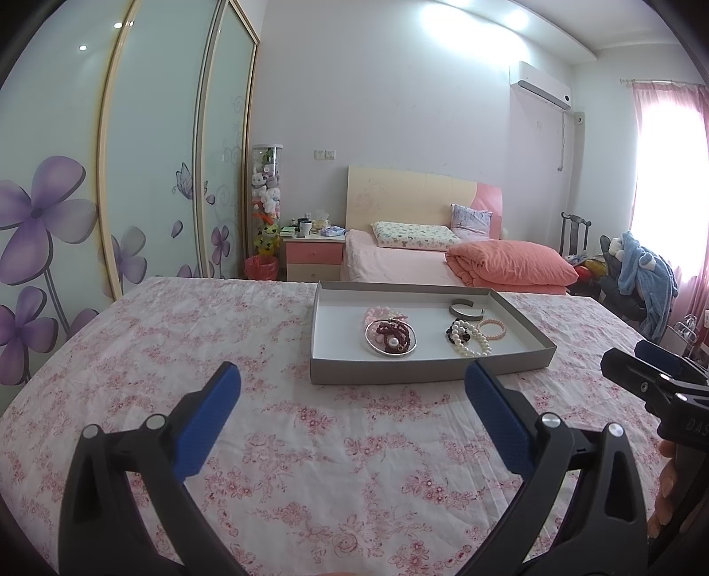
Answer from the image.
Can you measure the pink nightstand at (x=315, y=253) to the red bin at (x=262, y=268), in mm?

Roughly 417 millimetres in a straight line.

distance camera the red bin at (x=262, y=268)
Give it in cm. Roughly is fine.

Approximately 193 centimetres.

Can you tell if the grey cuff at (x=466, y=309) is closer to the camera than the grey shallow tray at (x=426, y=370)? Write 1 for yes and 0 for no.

0

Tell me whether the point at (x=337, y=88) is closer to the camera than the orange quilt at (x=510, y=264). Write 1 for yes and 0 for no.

0

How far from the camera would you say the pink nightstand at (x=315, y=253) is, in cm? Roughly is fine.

Looks like 203 centimetres.

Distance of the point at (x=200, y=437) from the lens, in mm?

Around 64 millimetres.

